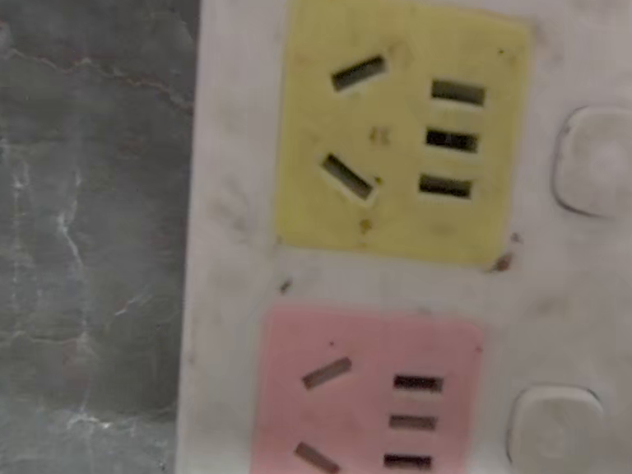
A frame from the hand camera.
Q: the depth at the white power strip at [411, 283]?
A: ~3.3 inches
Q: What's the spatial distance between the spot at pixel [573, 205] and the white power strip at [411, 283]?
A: ~1.1 inches
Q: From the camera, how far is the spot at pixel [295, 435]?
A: ~3.5 inches
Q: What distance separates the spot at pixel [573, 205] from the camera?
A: ~3.1 inches
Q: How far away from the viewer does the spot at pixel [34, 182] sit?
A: ~4.5 inches
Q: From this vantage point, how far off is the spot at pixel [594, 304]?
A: ~3.2 inches
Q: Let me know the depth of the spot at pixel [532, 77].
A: ~3.0 inches
